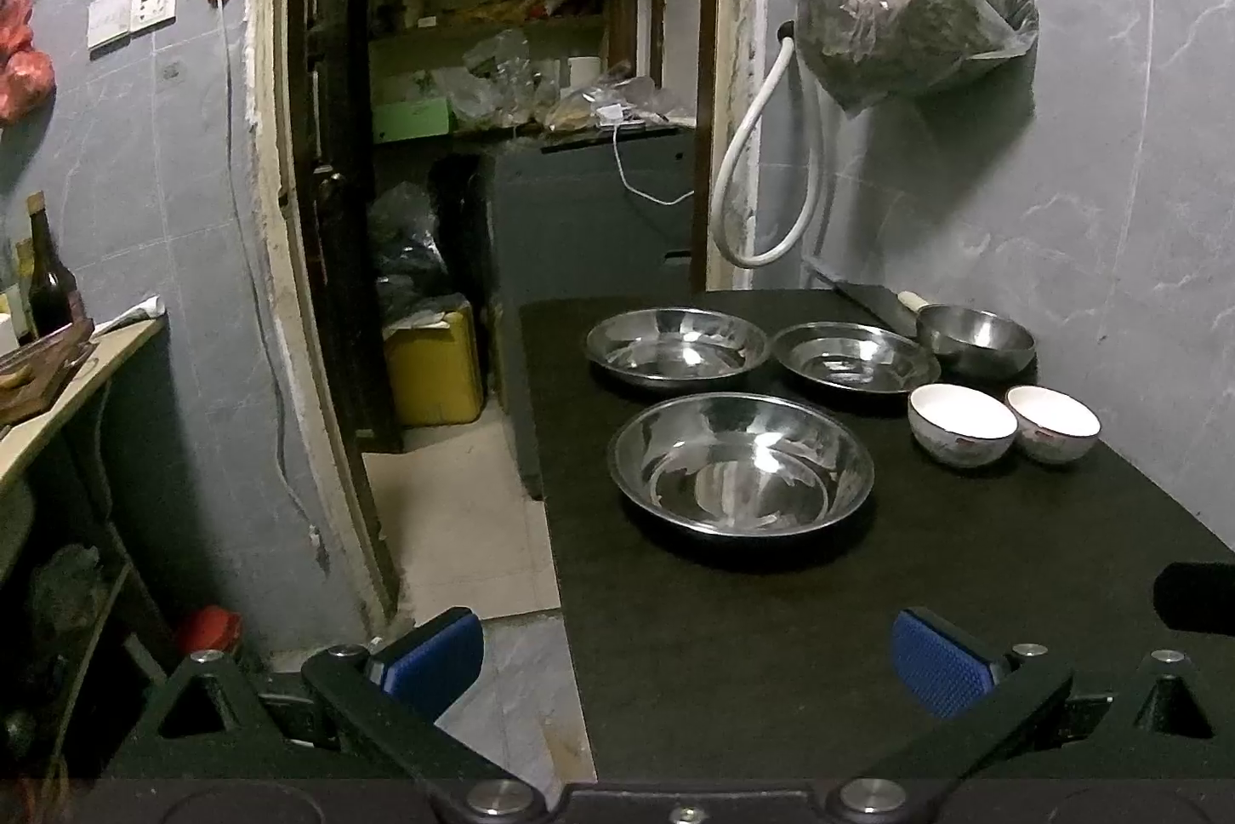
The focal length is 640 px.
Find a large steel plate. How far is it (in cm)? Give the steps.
Location: (741, 470)
Opposite edges: (609, 445), (871, 490)
Size in pixels = √((871 - 609)² + (490 - 445)²) = 266 px
True size ≈ 16.6 cm
Distance from the camera = focal length · true size / size in pixels = 640 · 16.6 / 266 = 39.9 cm
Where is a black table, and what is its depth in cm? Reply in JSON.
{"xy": [766, 666], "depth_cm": 30.0}
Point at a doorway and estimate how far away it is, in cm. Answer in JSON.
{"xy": [511, 164], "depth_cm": 118.3}
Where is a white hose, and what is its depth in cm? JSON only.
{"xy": [722, 185], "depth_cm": 83.2}
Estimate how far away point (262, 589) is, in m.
1.050
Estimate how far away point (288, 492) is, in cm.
98.2
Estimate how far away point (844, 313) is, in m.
0.740
